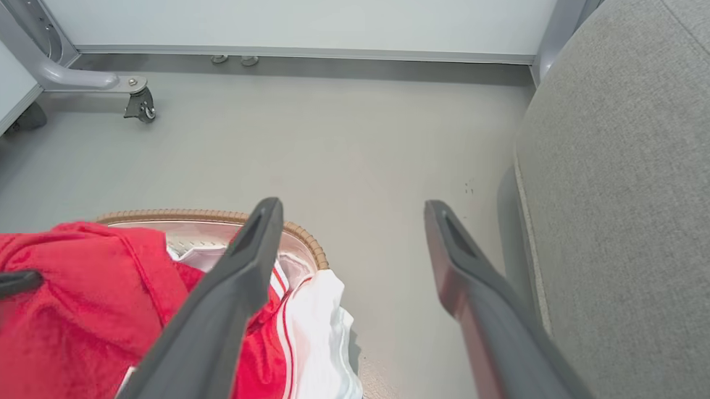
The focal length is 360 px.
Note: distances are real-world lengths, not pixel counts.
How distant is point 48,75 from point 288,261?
615 mm

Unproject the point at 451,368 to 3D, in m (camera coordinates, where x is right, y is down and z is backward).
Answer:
(0.110, 0.193, -0.420)

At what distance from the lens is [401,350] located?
43.3 cm

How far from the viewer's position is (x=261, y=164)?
0.61m

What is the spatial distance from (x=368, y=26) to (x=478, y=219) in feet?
1.24

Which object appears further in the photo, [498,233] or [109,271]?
[498,233]

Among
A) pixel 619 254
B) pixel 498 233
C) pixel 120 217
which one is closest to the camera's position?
pixel 619 254

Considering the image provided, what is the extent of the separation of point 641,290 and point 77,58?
3.261ft

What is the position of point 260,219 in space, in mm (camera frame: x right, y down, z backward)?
(-26, 6, -98)

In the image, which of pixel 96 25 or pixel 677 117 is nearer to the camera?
pixel 677 117

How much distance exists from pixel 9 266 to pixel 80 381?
0.08 meters

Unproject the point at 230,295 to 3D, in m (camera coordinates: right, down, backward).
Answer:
(-0.027, 0.021, -0.077)

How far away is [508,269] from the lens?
481 mm

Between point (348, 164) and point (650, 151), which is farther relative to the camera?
point (348, 164)

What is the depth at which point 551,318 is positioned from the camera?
32.1cm

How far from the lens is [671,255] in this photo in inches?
7.93

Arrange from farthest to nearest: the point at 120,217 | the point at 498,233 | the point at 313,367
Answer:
1. the point at 498,233
2. the point at 120,217
3. the point at 313,367

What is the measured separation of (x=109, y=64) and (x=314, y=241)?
2.612 ft

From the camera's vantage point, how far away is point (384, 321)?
0.45m

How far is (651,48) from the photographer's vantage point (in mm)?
249

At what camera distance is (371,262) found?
497 mm

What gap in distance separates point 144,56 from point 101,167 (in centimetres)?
35.2

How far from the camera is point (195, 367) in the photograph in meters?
0.06
